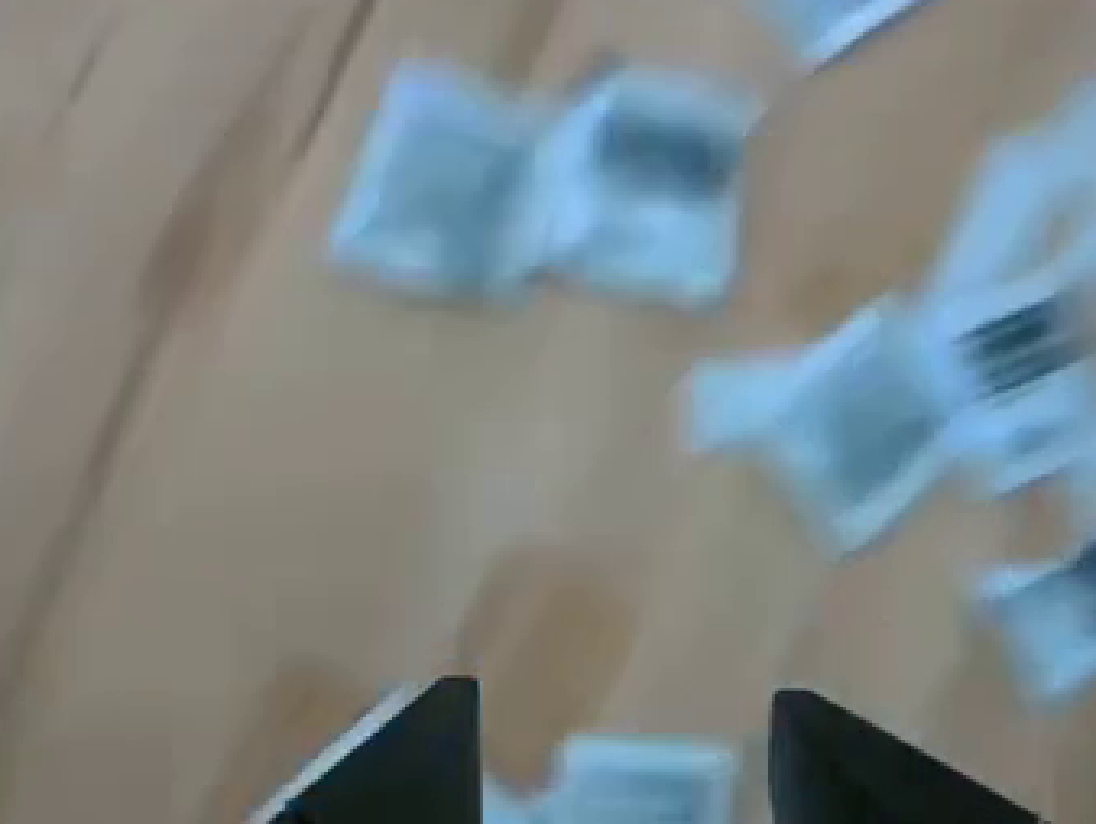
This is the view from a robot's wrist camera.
Any idea how wide the white packet at pixel (439, 231) is, in centimeters?
=> 4.8 centimetres
